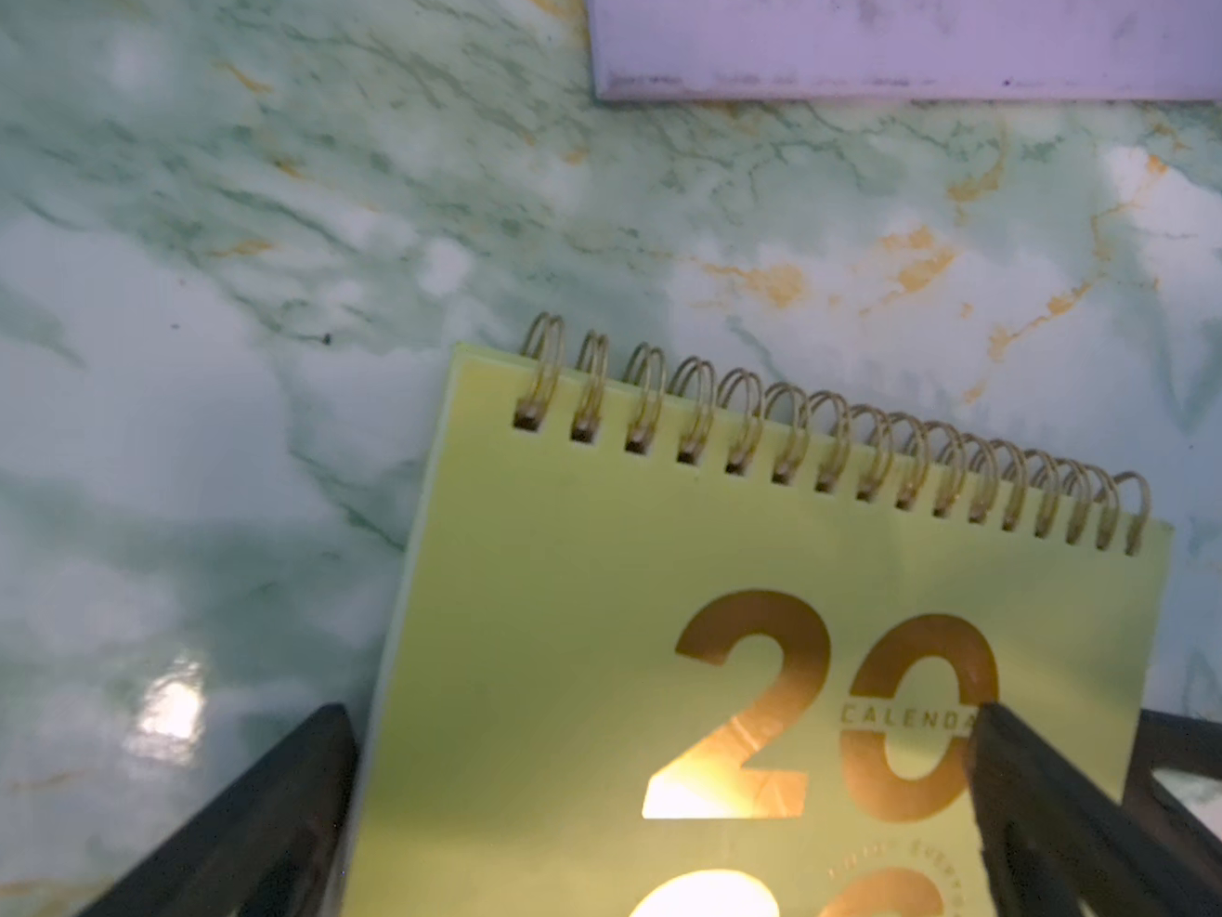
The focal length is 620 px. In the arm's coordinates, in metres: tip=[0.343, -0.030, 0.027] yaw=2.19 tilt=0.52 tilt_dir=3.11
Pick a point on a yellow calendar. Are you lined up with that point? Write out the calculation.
Yellow calendar: at (734, 583)
Spot straight below the gripper: (630, 703)
Error right in the picture ≈ 0.018 m
Error up in the picture ≈ 0.018 m
Picture right, in the arm's axes = (cos(yaw), sin(yaw)) = (cos(2.19), sin(2.19)) = (-0.580, 0.814)
Picture up, in the arm's axes = (-sin(yaw), cos(yaw)) = (-0.814, -0.580)
Move = error right × picture right + error up × picture up = 0.018 × (-0.580, 0.814) + 0.018 × (-0.814, -0.580) = (-0.025, 0.004) m
New position = tip + move = (0.343, -0.030) + (-0.025, 0.004) = (0.318, -0.026) m
Length of the move = √((-0.025)² + 0.004²) = 0.025 m
Lined up (within 0.02 m)? 0.025 ≥ 0.02, so no
